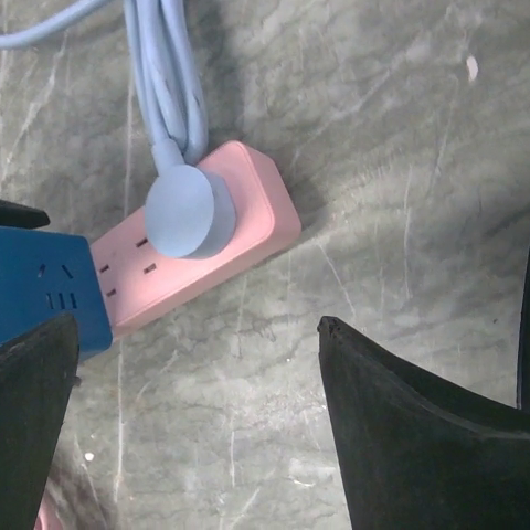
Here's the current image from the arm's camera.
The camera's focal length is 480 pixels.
**Question:** Which way should the camera turn, left or right, for the blue cube socket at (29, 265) to leave the frame before whatever is at the centre of the current view does?
**Answer:** right

**Question:** Suppose the picture were reflected as in a mirror. Where would the gripper sit relative to the blue cube socket, right or left?
**Answer:** left

